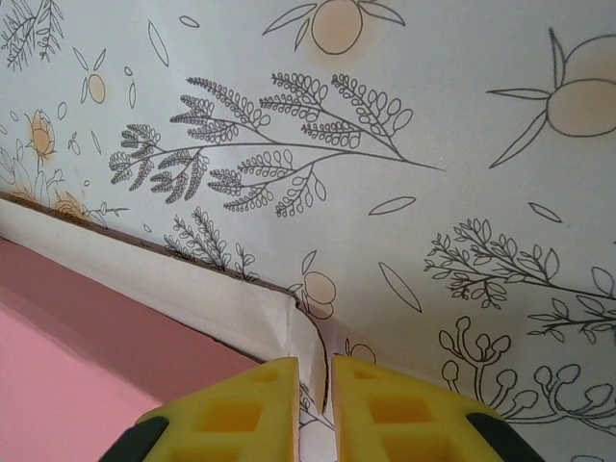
**Please report the distance between the lens and point (504, 273).
(1) 0.151 metres (2) 0.072 metres**
2

**Of the two, point (275, 91) and point (591, 153), which one is farther back?
(1) point (591, 153) (2) point (275, 91)**
2

**Need depth of point (139, 409) from the camera.
(1) 0.182 metres (2) 0.105 metres (3) 0.061 metres (4) 0.316 metres**
2

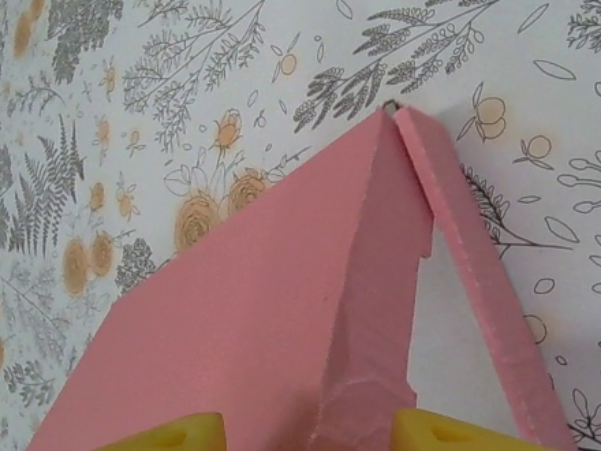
**Please report the distance between the lens and point (343, 297).
(1) 0.132 metres (2) 0.091 metres**
1

**Of the two, point (321, 287) and point (159, 11), which one is farther back?
(1) point (159, 11) (2) point (321, 287)**
1

**Need depth of point (450, 373) from the camera.
(1) 0.306 metres (2) 0.101 metres (3) 0.176 metres**
3

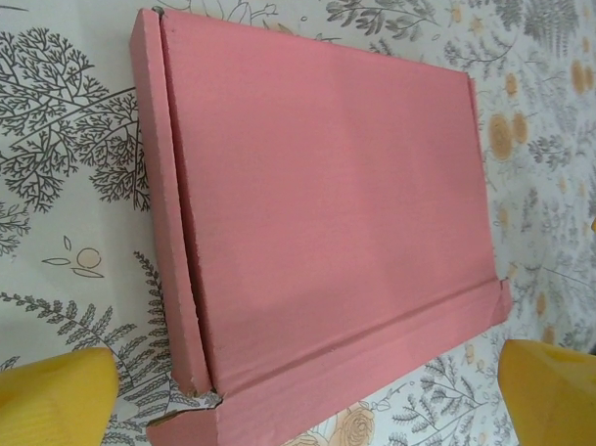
**Please report the distance between the lens and point (176, 5).
(1) 0.283 metres (2) 0.154 metres**
2

**Of the two, point (549, 18) and point (281, 193), which one is farther back?
(1) point (281, 193) (2) point (549, 18)**
2

**Need depth of point (539, 377) from the camera.
(1) 0.047 metres (2) 0.078 metres (3) 0.129 metres**
2

